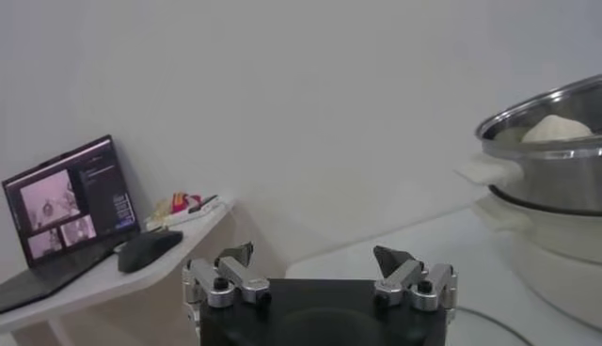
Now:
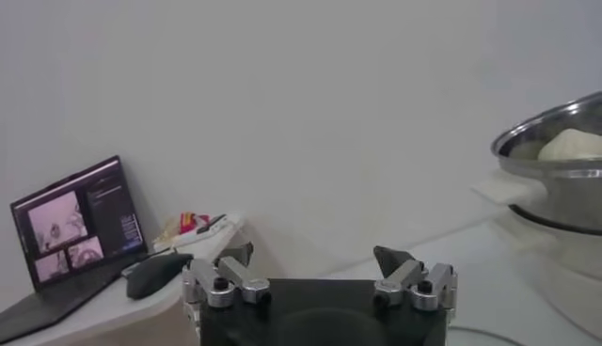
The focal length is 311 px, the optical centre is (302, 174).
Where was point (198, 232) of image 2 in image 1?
[189, 212]
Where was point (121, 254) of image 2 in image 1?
[114, 232]
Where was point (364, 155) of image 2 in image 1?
[355, 139]
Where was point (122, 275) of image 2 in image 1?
[114, 252]
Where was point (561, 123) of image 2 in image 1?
[544, 110]
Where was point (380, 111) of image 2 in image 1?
[372, 95]
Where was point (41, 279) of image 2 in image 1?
[34, 256]
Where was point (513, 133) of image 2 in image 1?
[497, 118]
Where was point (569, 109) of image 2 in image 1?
[552, 97]
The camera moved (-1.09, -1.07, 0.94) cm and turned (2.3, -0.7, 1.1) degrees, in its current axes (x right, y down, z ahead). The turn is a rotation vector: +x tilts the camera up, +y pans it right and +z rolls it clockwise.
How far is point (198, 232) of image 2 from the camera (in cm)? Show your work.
Same point in image 1: (189, 212)
Lens distortion: small
With the camera's turn undone = (189, 212) rotated by (-2.3, 0.7, -1.1) degrees = (194, 227)
Disparity in y = 227 - 232 = -5 px, too small to triangulate
Depth: about 66.6 cm
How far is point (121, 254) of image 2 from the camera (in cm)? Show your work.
Same point in image 1: (114, 232)
Lens distortion: small
With the camera's turn undone = (114, 232) rotated by (-2.3, 0.7, -1.1) degrees = (119, 248)
Disparity in y = 248 - 254 = -6 px, too small to triangulate
Depth: about 74.2 cm
